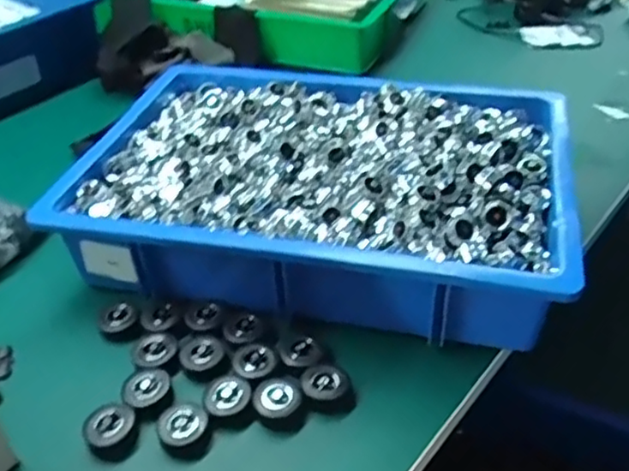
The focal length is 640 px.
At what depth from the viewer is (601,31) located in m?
0.96

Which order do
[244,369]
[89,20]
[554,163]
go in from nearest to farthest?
1. [244,369]
2. [554,163]
3. [89,20]

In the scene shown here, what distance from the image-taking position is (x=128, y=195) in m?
0.57

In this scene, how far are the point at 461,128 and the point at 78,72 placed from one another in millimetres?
613

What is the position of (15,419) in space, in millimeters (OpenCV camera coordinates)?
(-230, 142, 496)

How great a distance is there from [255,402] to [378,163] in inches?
9.12

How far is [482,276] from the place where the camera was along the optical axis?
1.502ft

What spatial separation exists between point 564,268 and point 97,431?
1.184ft

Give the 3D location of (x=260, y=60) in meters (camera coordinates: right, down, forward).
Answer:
(-0.079, -0.256, 0.940)

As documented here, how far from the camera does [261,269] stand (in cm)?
50.9

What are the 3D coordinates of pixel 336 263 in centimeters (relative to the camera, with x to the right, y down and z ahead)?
(1.6, 2.1, 48.5)

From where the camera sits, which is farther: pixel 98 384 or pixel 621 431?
pixel 621 431

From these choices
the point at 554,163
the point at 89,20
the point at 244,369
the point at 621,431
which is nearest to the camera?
the point at 244,369

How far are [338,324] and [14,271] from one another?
0.32m

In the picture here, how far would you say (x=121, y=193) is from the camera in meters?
0.57

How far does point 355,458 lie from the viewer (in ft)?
1.54

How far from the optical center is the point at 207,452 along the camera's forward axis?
466 millimetres

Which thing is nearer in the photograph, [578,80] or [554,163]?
[554,163]

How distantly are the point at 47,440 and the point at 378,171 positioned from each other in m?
0.34

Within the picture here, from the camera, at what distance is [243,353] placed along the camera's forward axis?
521 millimetres

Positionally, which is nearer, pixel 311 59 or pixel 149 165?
pixel 149 165

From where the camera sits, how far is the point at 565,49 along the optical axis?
92.8 cm

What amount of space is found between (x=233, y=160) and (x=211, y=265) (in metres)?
0.12
